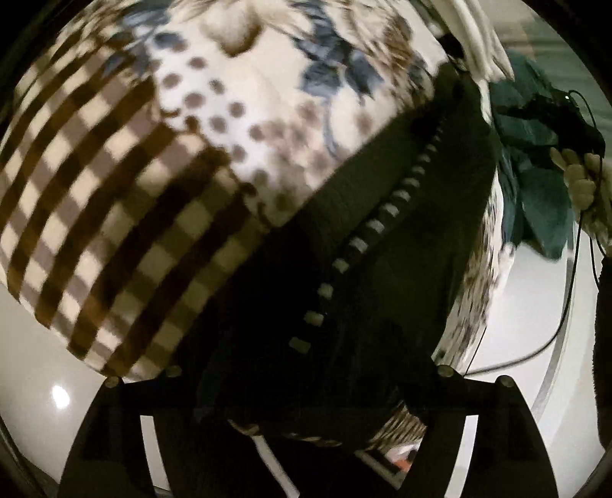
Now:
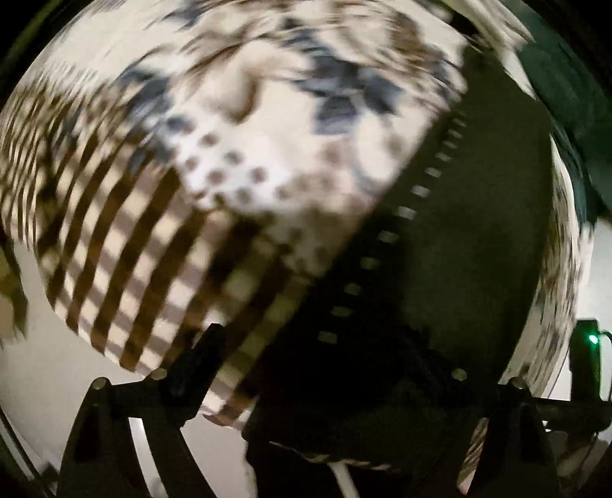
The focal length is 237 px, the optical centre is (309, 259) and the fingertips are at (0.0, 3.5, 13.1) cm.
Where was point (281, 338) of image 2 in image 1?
[225, 291]
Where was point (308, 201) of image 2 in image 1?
[278, 148]
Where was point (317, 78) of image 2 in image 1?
[313, 42]
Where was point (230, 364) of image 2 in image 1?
[170, 320]
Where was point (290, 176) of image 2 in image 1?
[266, 120]
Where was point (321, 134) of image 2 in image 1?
[303, 91]
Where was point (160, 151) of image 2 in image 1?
[142, 59]
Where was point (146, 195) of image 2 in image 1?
[110, 102]
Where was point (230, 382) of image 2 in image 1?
[166, 342]
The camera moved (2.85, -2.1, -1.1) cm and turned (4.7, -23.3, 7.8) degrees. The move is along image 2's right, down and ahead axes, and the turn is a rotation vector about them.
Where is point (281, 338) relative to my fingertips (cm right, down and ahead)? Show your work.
Same point in image 1: (225, 291)
Lens distortion: small
With the camera's turn undone = (225, 291) rotated by (-4.7, 23.3, -7.8) degrees = (330, 313)
Parallax in x = 330 − 281 = 49 px
Pixels from centre = 330 − 309 = 21 px
Depth = (focal length × move right − pixels from centre × move ahead) ÷ parallax = (237 × 2.85 − 21 × (-1.1)) ÷ 49 = (675.45 − (-23.1)) ÷ 49 = 698.55 ÷ 49 = 14.3 cm
Right of the camera ≈ -1.7 cm
Down from the camera ≈ 4.9 cm
Offset = (right, down, depth) − fingertips = (-1.7, 4.9, 14.3) − (0.0, 3.5, 13.1) = (-1.7, 1.4, 1.2) cm
Between the fingers? maybe
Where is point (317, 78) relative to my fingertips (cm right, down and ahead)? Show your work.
Same point in image 1: (313, 42)
Lens distortion: too large to triangulate
Estimated depth ≈ 14.8 cm
Right of the camera ≈ 0.7 cm
Down from the camera ≈ -14.5 cm
Offset = (right, down, depth) − fingertips = (0.7, -14.5, 14.8) − (0.0, 3.5, 13.1) = (0.7, -18.0, 1.7) cm
Between the fingers? no
